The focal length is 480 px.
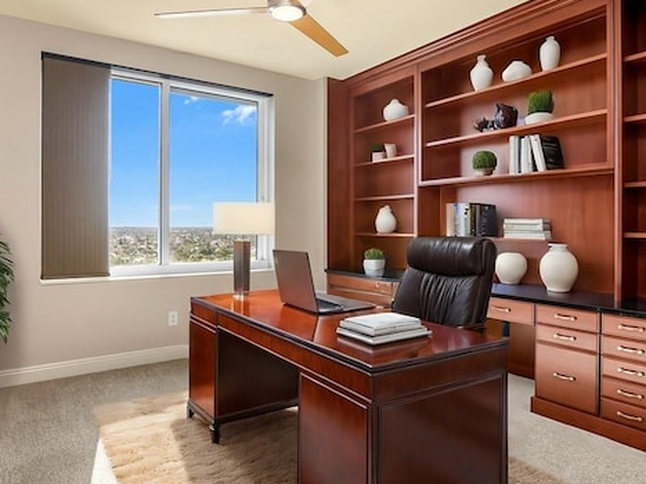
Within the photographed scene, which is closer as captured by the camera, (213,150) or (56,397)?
(56,397)

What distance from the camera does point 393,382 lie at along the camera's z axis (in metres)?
1.47

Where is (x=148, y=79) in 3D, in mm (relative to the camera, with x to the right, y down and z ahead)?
(-1420, -1323, 3773)

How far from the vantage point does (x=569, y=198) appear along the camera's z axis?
10.9ft

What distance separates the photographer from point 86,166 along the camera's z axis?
345 cm

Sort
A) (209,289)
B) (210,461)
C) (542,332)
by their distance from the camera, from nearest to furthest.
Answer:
(210,461) → (542,332) → (209,289)

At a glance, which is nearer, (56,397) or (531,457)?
(531,457)

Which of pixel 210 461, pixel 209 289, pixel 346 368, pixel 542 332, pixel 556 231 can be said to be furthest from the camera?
pixel 209 289

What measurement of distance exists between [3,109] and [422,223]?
3218 millimetres

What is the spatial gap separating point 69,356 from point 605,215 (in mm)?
3791

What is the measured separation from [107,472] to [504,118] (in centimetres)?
324

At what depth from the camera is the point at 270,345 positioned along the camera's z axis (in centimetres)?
194

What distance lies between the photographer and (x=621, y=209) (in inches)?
109

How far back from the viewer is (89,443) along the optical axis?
7.81 feet

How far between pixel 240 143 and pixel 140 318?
5.86ft

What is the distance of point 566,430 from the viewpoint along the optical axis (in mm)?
2666

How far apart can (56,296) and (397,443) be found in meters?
2.83

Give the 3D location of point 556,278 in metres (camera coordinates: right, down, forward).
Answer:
(1.47, 0.23, 3.09)

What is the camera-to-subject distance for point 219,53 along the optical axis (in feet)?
12.7

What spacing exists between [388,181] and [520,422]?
258 centimetres

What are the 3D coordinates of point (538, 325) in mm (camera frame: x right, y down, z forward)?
(1258, 486, 2862)

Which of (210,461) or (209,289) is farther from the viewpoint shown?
(209,289)

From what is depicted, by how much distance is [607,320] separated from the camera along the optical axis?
8.37ft
